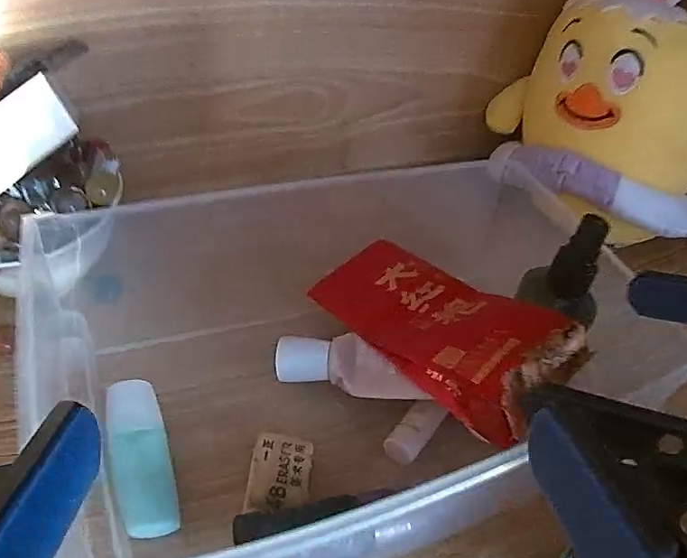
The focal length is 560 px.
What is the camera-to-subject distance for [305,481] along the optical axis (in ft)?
0.684

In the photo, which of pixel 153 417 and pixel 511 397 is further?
pixel 153 417

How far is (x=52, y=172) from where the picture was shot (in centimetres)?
25.6

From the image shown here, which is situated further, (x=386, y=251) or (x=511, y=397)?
(x=386, y=251)

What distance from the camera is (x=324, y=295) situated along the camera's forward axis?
27.2cm

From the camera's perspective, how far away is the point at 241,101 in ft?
1.100

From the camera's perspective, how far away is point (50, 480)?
85 millimetres

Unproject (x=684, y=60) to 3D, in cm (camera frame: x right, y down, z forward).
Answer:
(21.8, -13.4, 28.4)

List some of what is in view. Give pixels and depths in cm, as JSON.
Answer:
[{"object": "teal bottle", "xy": [141, 457], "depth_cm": 20.3}, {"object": "pink tube", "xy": [343, 361], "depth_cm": 24.2}, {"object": "yellow chick plush", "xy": [622, 123], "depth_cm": 30.5}, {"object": "dark green bottle", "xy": [563, 283], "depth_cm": 24.0}, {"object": "red packet", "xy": [431, 339], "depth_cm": 23.1}, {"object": "eraser", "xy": [280, 475], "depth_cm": 20.8}]

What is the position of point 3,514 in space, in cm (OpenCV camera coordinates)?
(-5.3, 3.8, 7.0)

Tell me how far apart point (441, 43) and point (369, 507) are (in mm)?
326

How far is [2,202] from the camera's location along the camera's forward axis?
0.762 ft

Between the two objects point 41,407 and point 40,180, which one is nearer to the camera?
point 41,407

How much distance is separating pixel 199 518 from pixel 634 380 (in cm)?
20.2

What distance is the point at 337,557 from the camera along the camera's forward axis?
0.168 meters

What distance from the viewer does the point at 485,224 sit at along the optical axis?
1.062ft

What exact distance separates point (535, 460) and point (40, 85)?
0.242 meters

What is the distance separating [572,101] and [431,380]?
0.223 m
